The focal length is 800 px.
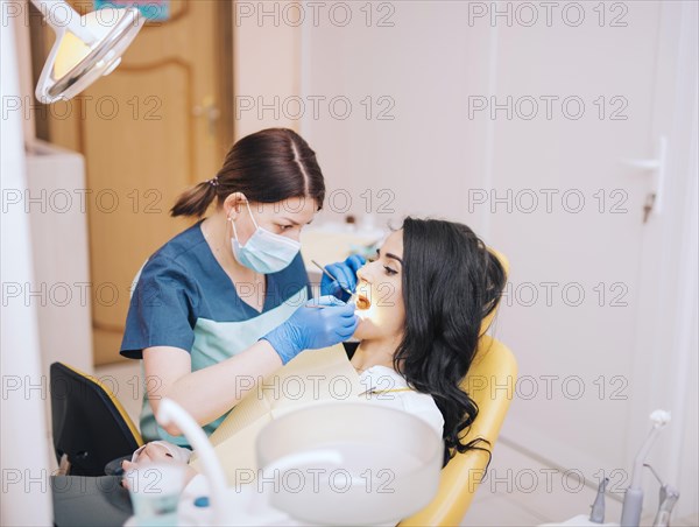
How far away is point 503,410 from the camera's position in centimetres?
153

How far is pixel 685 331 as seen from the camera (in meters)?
2.24

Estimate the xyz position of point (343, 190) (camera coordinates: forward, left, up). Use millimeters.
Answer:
(3533, 28, 322)

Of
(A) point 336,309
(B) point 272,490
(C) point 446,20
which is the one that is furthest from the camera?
(C) point 446,20

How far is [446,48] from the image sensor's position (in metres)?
2.92

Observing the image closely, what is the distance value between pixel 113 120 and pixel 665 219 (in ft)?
7.26

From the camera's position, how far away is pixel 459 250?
168 cm

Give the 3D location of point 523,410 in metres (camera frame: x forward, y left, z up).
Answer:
(2.82, -0.61, -0.52)

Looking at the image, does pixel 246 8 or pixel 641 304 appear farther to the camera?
pixel 246 8

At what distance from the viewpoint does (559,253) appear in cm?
259

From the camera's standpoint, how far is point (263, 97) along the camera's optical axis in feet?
11.8

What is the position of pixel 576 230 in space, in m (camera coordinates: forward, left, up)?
(2.53, -0.72, 0.11)

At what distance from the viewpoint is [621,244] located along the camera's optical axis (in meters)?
2.40

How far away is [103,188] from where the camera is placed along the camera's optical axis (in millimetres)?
3371

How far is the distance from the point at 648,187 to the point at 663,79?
0.99 ft

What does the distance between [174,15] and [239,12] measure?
0.28 meters

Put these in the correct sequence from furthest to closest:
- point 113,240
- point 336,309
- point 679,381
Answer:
1. point 113,240
2. point 679,381
3. point 336,309

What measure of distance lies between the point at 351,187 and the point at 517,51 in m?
1.06

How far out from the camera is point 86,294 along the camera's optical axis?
284 cm

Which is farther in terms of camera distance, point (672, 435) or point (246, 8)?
point (246, 8)

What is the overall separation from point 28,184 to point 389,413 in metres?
2.02

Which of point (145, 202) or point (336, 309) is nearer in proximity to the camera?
point (336, 309)

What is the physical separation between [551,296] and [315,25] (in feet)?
5.62
